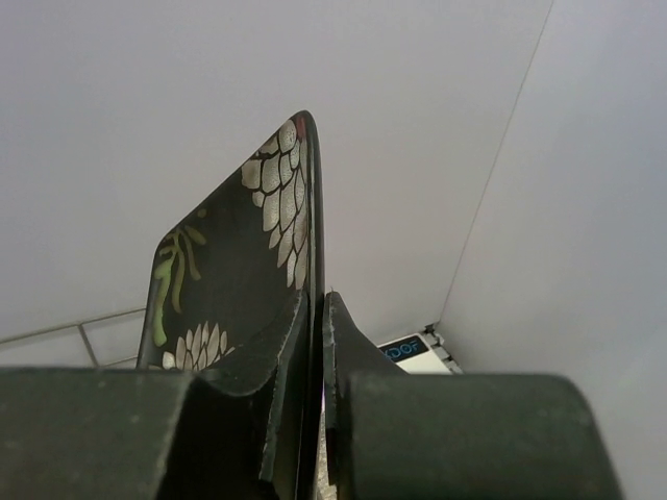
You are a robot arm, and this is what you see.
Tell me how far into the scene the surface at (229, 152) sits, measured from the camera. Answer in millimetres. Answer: 348 mm, roughly.
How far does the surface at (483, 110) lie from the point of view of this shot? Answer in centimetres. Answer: It's about 44.2 cm away.
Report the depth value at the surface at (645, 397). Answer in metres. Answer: That's 0.392 m.
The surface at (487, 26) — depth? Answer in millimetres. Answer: Maybe 384 mm.
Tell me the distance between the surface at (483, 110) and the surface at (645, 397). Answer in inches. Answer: That's roughly 13.0 in.
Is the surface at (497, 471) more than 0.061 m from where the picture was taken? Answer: Nope
